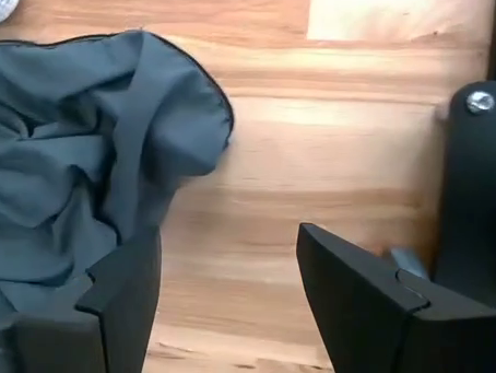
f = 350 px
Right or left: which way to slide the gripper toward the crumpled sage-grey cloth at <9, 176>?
left
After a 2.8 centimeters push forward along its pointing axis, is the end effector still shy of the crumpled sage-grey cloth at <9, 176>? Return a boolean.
True
